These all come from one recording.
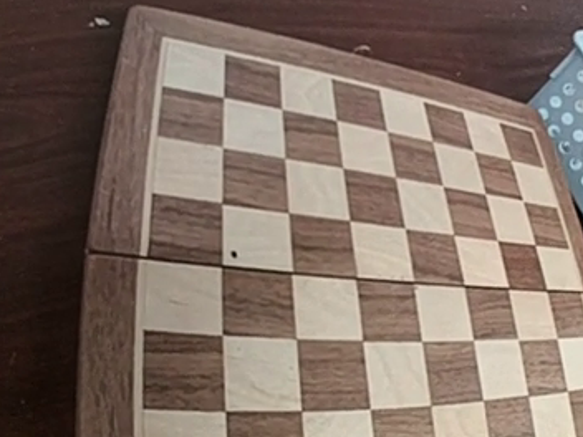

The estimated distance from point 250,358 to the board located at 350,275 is 6.1 cm.
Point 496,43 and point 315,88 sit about 23.2 cm from each other.
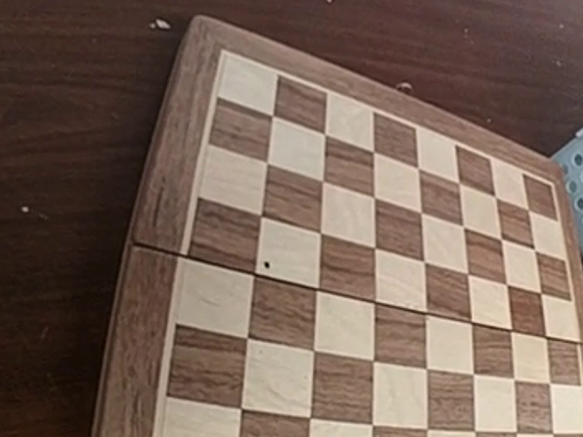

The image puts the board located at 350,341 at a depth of 24.8 cm.
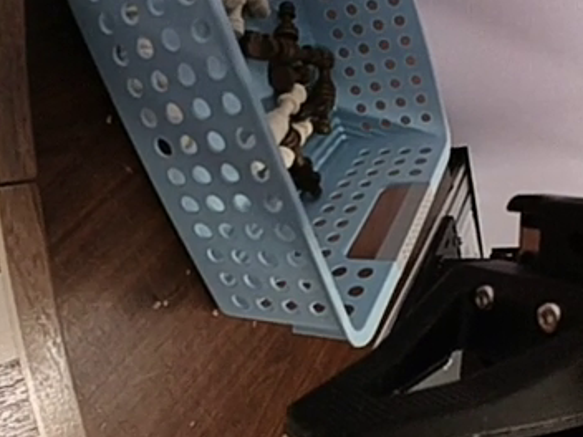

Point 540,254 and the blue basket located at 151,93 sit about 15.8 cm from each other.
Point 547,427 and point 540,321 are 2.8 cm apart.
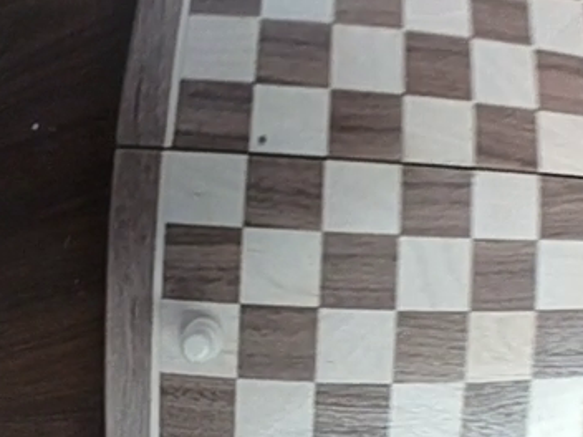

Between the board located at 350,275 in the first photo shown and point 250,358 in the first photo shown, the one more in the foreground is point 250,358 in the first photo shown.
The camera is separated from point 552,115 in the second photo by 46.3 cm.
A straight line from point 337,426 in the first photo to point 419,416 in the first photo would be 4.0 cm long.
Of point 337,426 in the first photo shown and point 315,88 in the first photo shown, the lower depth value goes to point 337,426 in the first photo shown.
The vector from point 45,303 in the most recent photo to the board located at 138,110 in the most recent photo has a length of 9.8 cm.
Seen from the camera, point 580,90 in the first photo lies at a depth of 33.9 cm.
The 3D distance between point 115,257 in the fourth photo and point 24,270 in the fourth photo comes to 5.9 cm.
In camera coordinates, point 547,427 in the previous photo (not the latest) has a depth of 9.8 cm.
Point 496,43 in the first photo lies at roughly 43.9 cm from the camera.
